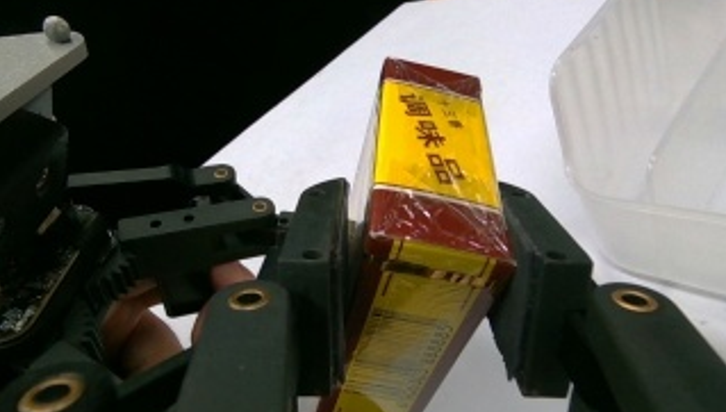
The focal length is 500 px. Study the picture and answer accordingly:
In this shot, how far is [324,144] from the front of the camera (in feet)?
1.38

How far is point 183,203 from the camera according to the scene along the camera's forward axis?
16.8 cm

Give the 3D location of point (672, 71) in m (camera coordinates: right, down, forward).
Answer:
(0.154, -0.067, 0.242)

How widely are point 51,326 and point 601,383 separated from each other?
12.6cm

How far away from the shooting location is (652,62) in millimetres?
229

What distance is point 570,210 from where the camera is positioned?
0.820 ft

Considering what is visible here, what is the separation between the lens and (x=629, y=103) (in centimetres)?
22.0

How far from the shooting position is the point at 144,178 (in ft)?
0.53

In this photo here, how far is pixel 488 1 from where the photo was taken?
50.8cm

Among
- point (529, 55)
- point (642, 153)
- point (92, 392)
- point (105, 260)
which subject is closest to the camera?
point (92, 392)

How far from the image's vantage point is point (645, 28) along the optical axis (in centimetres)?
22.2

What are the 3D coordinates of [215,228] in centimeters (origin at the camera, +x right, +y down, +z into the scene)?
(-4.5, 0.7, 15.3)

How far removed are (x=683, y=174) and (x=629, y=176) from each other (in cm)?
4.3

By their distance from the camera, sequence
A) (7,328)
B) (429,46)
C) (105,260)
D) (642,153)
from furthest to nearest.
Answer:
(429,46), (642,153), (105,260), (7,328)

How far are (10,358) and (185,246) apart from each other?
0.05 metres

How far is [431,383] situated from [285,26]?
112.9cm

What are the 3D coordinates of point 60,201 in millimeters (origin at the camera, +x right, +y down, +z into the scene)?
(-85, -1, 139)

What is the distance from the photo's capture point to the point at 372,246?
0.244ft

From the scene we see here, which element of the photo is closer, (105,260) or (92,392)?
(92,392)

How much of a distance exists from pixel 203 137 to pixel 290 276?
1.03 metres

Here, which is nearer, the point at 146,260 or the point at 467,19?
the point at 146,260

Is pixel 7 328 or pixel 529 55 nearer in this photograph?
pixel 7 328

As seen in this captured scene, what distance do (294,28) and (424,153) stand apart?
44.45 inches
